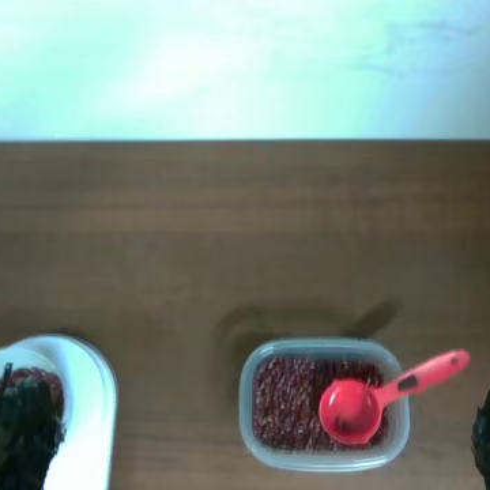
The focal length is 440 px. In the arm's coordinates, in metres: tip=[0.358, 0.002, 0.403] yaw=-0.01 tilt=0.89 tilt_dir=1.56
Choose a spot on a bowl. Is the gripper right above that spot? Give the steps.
Bowl: pixel (343, 349)
Where the gripper would land: (270, 448)
Offset right in the picture ≈ 0.074 m
Offset up in the picture ≈ 0.094 m
Picture right, in the arm's axes = (cos(yaw), sin(yaw)) = (cos(-0.01), sin(-0.01)) = (1.000, -0.010)
Picture up, in the arm's axes = (-sin(yaw), cos(yaw)) = (0.010, 1.000)
Move = offset right * picture right + offset up * picture up = 0.074 * (1.000, -0.010) + 0.094 * (0.010, 1.000) = (0.075, 0.093) m
Target = tip + move = (0.358, 0.002) + (0.075, 0.093) = (0.433, 0.095) m
Distance to move = sqrt(0.075^2 + 0.093^2) = 0.119 m
Lined up (within 0.02 m)? 0.119 >= 0.02, so no
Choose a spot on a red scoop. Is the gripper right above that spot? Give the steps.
Red scoop: pixel (354, 402)
Where the gripper would land: (270, 448)
Offset right in the picture ≈ 0.084 m
Offset up in the picture ≈ 0.043 m
Picture right, in the arm's axes = (cos(yaw), sin(yaw)) = (cos(-0.01), sin(-0.01)) = (1.000, -0.010)
Picture up, in the arm's axes = (-sin(yaw), cos(yaw)) = (0.010, 1.000)
Move = offset right * picture right + offset up * picture up = 0.084 * (1.000, -0.010) + 0.043 * (0.010, 1.000) = (0.084, 0.042) m
Target = tip + move = (0.358, 0.002) + (0.084, 0.042) = (0.442, 0.044) m
Distance to move = sqrt(0.084^2 + 0.042^2) = 0.094 m
Lined up (within 0.02 m)? 0.094 >= 0.02, so no
